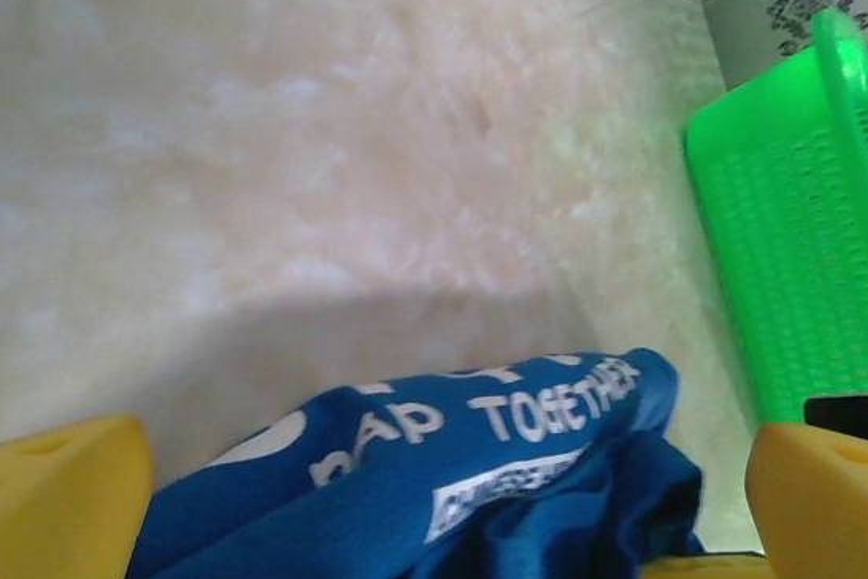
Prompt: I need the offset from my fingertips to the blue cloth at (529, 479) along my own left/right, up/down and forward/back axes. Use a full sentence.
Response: The arm brings its fingertips to the blue cloth by translating the gripper 2.1 cm right, 5.7 cm down and 4.6 cm forward.

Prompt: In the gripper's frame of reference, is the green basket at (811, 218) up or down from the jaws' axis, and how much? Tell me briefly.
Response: Go 7.7 cm down.

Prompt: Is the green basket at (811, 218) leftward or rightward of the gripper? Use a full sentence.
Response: To reach the green basket, the hand has to go right.

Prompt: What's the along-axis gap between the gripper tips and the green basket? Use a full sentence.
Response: The forward offset of the green basket from the gripper's fingertips along the tool axis is 24.4 cm.

